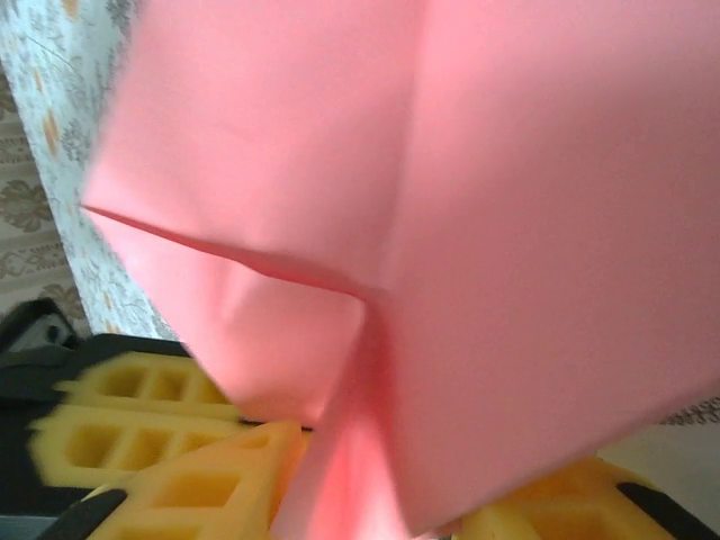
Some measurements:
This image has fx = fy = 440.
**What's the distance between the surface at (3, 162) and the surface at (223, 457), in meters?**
0.671 meters

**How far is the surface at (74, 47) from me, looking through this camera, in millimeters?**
268 millimeters

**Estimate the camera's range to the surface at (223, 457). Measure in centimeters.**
7.2 centimeters

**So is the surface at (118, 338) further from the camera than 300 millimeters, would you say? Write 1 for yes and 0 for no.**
0

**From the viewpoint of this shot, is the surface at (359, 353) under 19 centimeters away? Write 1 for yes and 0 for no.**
1

